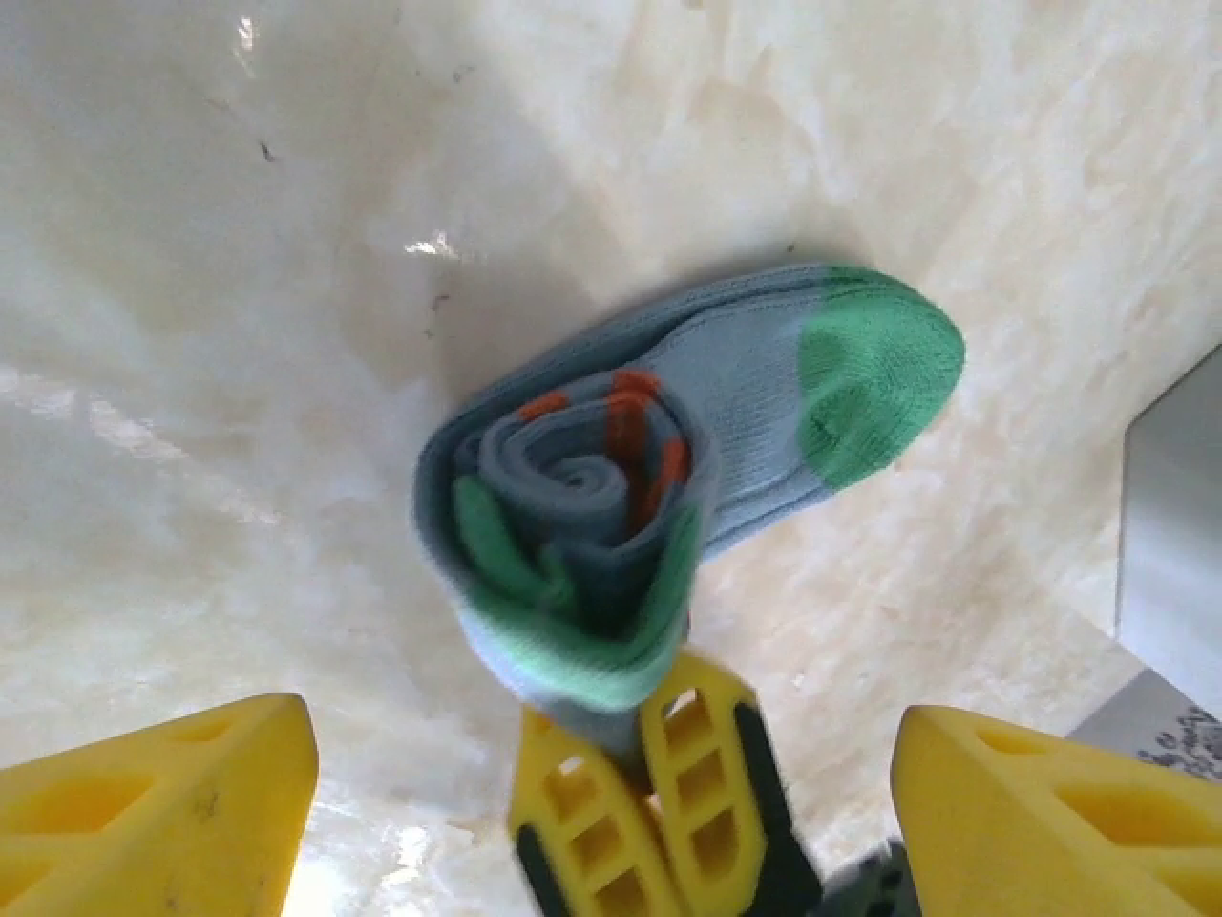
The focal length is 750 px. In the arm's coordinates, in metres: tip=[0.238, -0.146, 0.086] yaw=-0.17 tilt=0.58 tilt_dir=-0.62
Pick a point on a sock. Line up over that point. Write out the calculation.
Sock: pixel (722, 405)
Going straight down, the gripper lands at: (443, 485)
Offset right in the picture ≈ 0.067 m
Offset up in the picture ≈ -0.010 m (measured in the arm's xy plane; from this camera angle, the point appears above the landing spot)
Picture right, in the arm's axes = (cos(yaw), sin(yaw)) = (cos(-0.17), sin(-0.17)) = (0.986, -0.169)
Picture up, in the arm's axes = (-sin(yaw), cos(yaw)) = (0.169, 0.986)
Move = offset right · picture right + offset up · picture up = 0.067 · (0.986, -0.169) + (-0.010) · (0.169, 0.986) = (0.064, -0.021) m
New position = tip + move = (0.238, -0.146) + (0.064, -0.021) = (0.302, -0.167) m
Distance to move = √(0.064² + (-0.021)²) = 0.067 m
Already lined up (within 0.02 m)? 0.067 ≥ 0.02, so no
